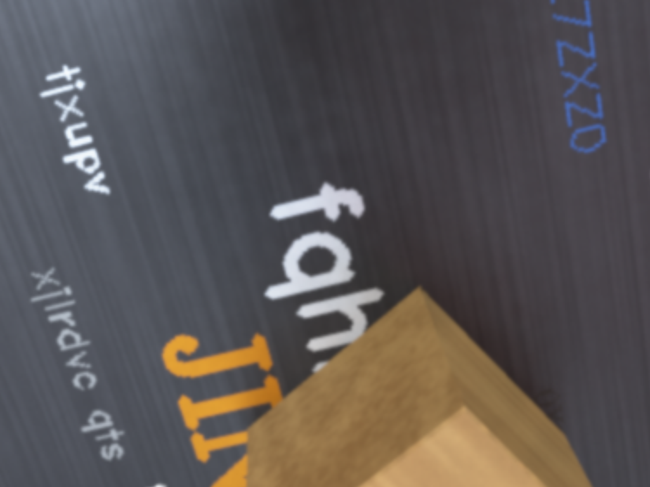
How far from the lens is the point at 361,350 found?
0.160 m

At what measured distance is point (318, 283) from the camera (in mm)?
161

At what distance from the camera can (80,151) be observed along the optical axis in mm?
151

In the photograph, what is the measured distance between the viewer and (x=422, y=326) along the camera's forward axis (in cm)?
15.1

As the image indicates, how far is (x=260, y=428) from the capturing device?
16.6 centimetres

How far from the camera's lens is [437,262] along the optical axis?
161 millimetres

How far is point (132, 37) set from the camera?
145 mm
